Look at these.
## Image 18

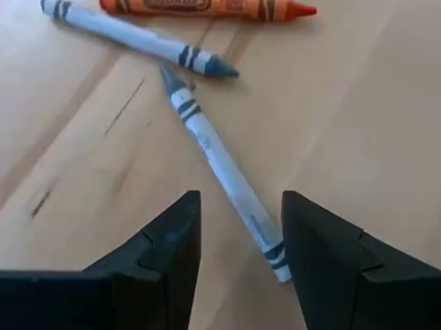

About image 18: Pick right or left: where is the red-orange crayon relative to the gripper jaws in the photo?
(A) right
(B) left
(B)

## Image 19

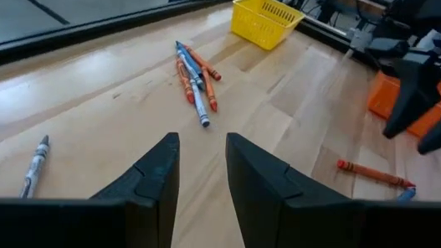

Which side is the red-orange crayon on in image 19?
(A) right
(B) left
(A)

